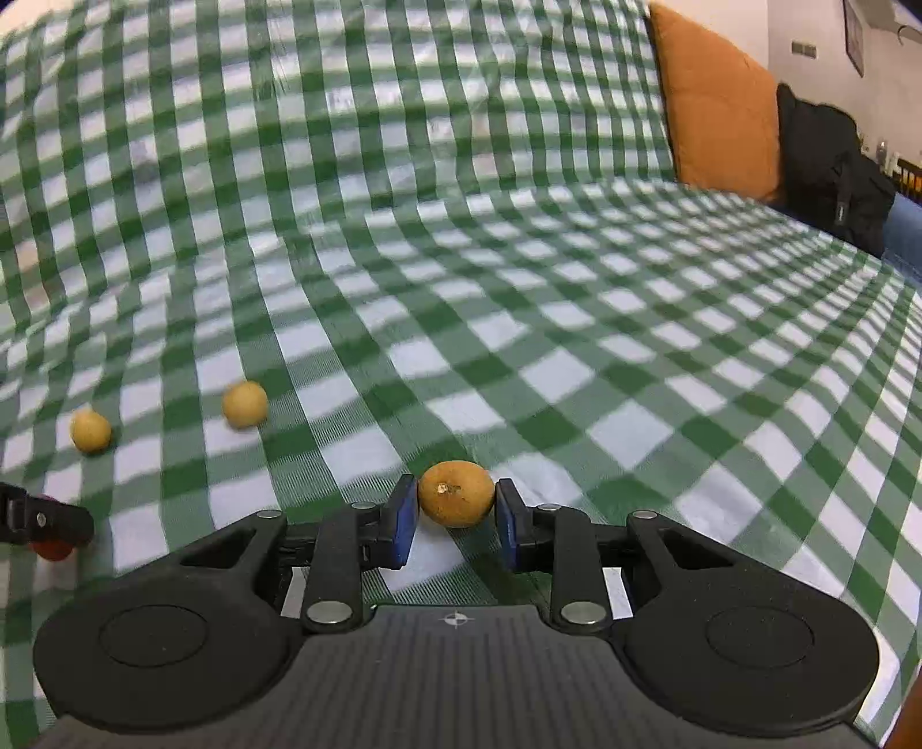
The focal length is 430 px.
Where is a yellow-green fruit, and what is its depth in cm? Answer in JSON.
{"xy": [245, 404], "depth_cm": 20.9}
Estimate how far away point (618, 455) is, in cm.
18.5
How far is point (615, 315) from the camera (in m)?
0.294
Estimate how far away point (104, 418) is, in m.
0.195
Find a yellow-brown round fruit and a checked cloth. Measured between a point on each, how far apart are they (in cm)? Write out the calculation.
Yellow-brown round fruit: at (456, 490), depth ≈ 13.1 cm
Checked cloth: at (420, 219), depth ≈ 42.9 cm
Difference across the image ≈ 21.0 cm
Depth difference = 42.9 − 13.1 = 29.8 cm
Distance = √(difference across the image² + depth difference²) = √(21.0² + 29.8²) = 36.5 cm
